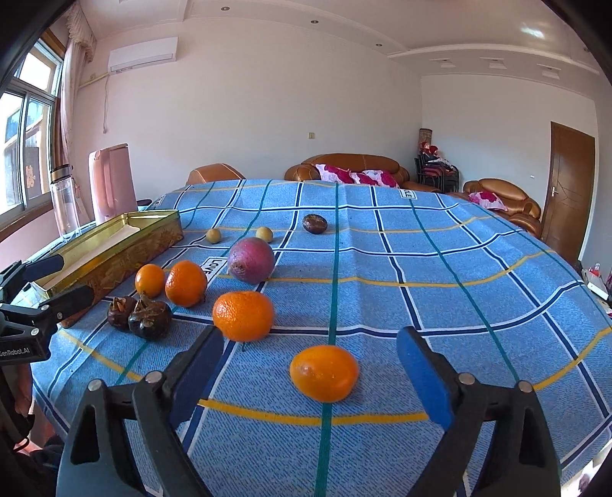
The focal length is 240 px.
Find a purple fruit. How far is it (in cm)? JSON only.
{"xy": [251, 256], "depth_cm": 22.9}
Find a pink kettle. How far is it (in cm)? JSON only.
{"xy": [113, 197], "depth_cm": 41.6}
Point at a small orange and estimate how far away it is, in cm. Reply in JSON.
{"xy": [324, 371], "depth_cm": 11.9}
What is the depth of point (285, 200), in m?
0.472
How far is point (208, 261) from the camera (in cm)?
29.9
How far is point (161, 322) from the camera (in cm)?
16.6
